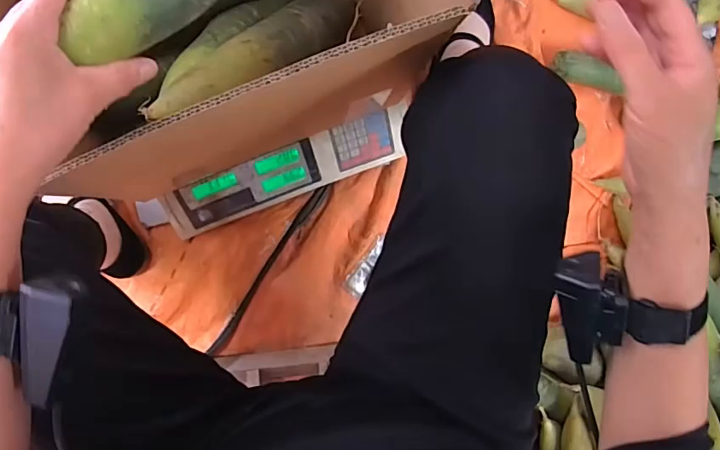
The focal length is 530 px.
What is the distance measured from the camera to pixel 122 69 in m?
0.260

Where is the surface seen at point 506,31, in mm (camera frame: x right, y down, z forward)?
(241, -299, 764)

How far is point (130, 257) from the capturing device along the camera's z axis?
2.163 ft

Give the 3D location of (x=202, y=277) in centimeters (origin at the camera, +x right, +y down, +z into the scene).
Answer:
(-21.2, 7.1, 68.6)

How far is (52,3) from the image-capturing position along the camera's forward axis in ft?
0.724

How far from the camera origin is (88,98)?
23.8cm

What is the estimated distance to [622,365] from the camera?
312 millimetres

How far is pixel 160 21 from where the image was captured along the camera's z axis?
0.259 metres

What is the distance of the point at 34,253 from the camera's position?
34.4 centimetres

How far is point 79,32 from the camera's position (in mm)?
233

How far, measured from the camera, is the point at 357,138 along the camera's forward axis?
2.178ft

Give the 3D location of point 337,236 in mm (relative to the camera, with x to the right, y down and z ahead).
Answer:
(-31, 16, 731)

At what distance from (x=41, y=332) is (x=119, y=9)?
173mm
